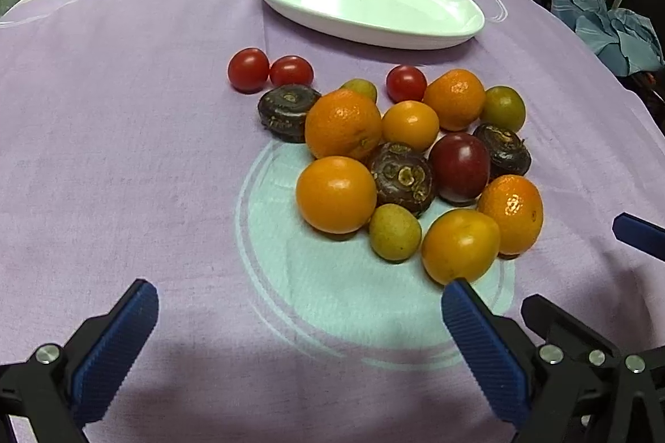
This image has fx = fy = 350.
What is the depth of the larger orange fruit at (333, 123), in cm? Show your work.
True size ≈ 4.1 cm
Opposite edges: (305, 122), (381, 125)
Size in pixels = √((381 - 305)² + (125 - 122)²) = 76 px
Distance = focal length · true size / size in pixels = 350 · 4.1 / 76 = 18.9 cm
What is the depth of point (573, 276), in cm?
16.0
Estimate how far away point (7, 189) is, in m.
0.169
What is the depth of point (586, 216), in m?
0.188
